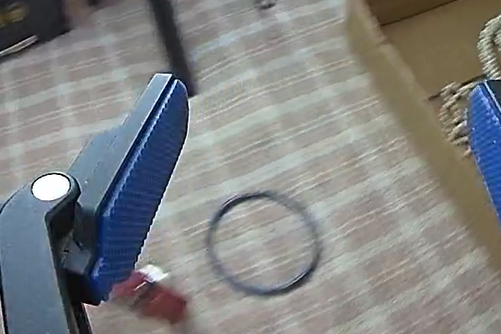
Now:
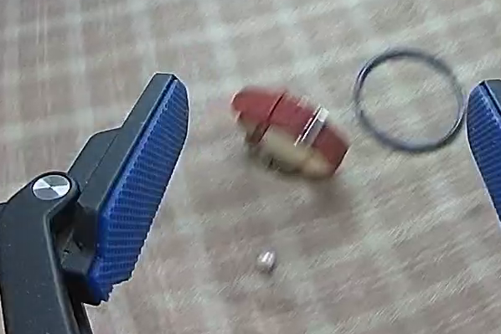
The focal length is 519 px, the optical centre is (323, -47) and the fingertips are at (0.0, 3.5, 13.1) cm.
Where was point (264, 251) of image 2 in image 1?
out of view
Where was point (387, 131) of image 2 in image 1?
[239, 274]
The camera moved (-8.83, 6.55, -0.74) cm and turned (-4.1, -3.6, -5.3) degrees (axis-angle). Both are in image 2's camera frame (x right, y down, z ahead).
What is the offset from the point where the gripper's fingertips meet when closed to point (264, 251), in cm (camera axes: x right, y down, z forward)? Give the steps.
Match in image 1: out of view, so can't triangulate
Depth ≈ 23.7 cm
Right of the camera ≈ -3.0 cm
Down from the camera ≈ 15.6 cm
Offset = (right, down, depth) - fingertips = (-3.0, 15.6, 23.7) - (0.0, 3.5, 13.1) = (-3.0, 12.1, 10.6) cm
Between the fingers? no
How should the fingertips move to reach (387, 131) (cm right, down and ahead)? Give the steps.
Match in image 1: (239, 274)
Lens distortion: too large to triangulate
Depth ≈ 29.2 cm
Right of the camera ≈ 3.8 cm
Down from the camera ≈ 10.5 cm
Offset = (right, down, depth) - fingertips = (3.8, 10.5, 29.2) - (0.0, 3.5, 13.1) = (3.8, 7.0, 16.1) cm
Between the fingers? no
